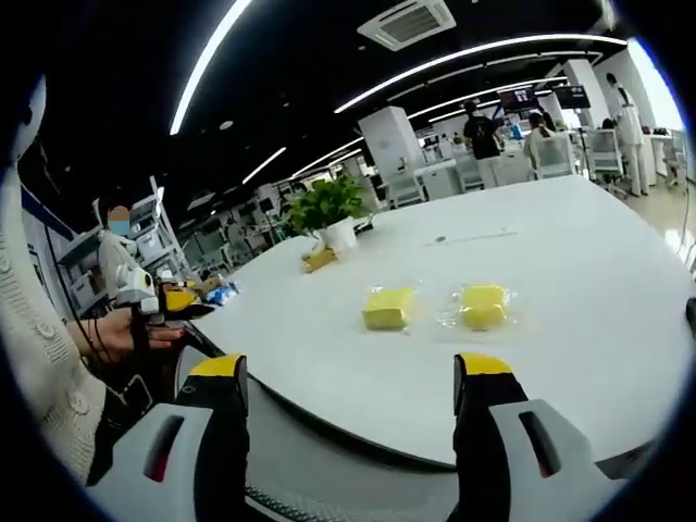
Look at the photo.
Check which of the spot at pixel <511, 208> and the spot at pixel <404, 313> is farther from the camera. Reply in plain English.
Depth comparison of the spot at pixel <511, 208> and the spot at pixel <404, 313>: the farther is the spot at pixel <511, 208>.
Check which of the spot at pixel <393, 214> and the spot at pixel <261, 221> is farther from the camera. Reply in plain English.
Depth comparison of the spot at pixel <393, 214> and the spot at pixel <261, 221>: the farther is the spot at pixel <261, 221>.
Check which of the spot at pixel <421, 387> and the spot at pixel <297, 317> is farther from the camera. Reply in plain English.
Depth comparison of the spot at pixel <421, 387> and the spot at pixel <297, 317>: the farther is the spot at pixel <297, 317>.
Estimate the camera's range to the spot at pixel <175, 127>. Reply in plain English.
From the viewpoint of this photo, the spot at pixel <175, 127> is 182.0 centimetres away.
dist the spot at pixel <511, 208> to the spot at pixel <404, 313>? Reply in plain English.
The spot at pixel <404, 313> lies at a distance from the spot at pixel <511, 208> of about 61.6 centimetres.
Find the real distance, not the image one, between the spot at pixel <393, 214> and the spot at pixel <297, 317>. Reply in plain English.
Taking depth into account, the spot at pixel <393, 214> and the spot at pixel <297, 317> are 86.9 centimetres apart.
